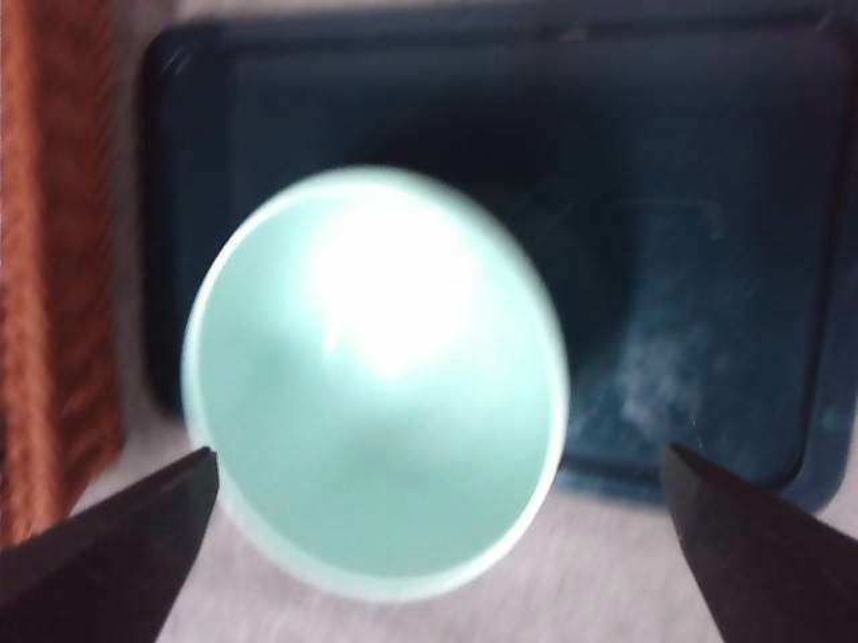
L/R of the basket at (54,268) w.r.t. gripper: left
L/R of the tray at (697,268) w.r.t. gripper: right
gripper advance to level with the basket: 0.107 m
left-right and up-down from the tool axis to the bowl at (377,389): left 0.025 m, down 0.039 m
